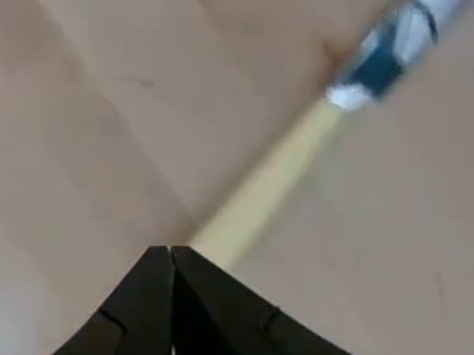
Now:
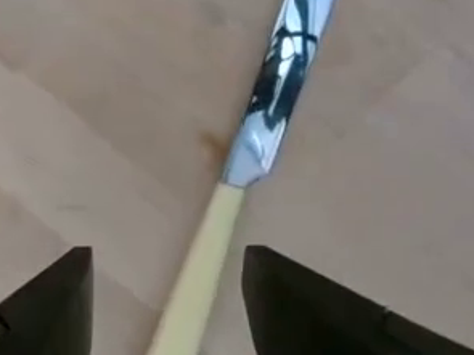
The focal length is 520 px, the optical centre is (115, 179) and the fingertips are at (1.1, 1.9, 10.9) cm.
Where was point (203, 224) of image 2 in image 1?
[284, 139]
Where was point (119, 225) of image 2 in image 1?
[187, 117]
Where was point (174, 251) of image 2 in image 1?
[239, 161]
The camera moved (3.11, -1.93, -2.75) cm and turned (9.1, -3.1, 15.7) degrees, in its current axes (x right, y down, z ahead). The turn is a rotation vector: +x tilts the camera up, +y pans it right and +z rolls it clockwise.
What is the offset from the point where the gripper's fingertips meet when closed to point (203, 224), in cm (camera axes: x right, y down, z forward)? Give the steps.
Match in image 1: (284, 139)
Lens distortion: small
Without the rotation = (284, 139) rotated by (-9.1, 3.1, -15.7) degrees = (308, 172)
Parallax in x = 308 - 203 = 105 px
Pixels from centre = 308 - 115 = 193 px
Depth = (focal length * move right - pixels from centre * move ahead) / parallax = (520 * 3.11 - 193 * (-2.75)) / 105 = (1617.2 - (-530.75)) / 105 = 2147.95 / 105 = 20.5 cm
Right of the camera = (x - centre x) * depth / focal length = (203 - 115) * 20.5 / 520 = 3.5 cm
Down from the camera = (y - centre y) * depth / focal length = (224 - 179) * 20.5 / 520 = 1.8 cm
Offset = (right, down, depth) - fingertips = (3.5, 1.8, 20.5) - (1.1, 1.9, 10.9) = (2.4, -0.1, 9.6) cm
Between the fingers? no
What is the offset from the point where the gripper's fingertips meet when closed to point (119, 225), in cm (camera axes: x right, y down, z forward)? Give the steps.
Match in image 1: (187, 117)
Lens distortion: small
Without the rotation = (187, 117) rotated by (-9.1, 3.1, -15.7) degrees = (207, 178)
Parallax in x = 207 - 119 = 88 px
Pixels from centre = 207 - 115 = 92 px
Depth = (focal length * move right - pixels from centre * move ahead) / parallax = (520 * 3.11 - 92 * (-2.75)) / 88 = (1617.2 - (-253)) / 88 = 1870.2 / 88 = 21.3 cm
Right of the camera = (x - centre x) * depth / focal length = (119 - 115) * 21.3 / 520 = 0.2 cm
Down from the camera = (y - centre y) * depth / focal length = (225 - 179) * 21.3 / 520 = 1.9 cm
Offset = (right, down, depth) - fingertips = (0.2, 1.9, 21.3) - (1.1, 1.9, 10.9) = (-0.9, 0.0, 10.4) cm
Between the fingers? no
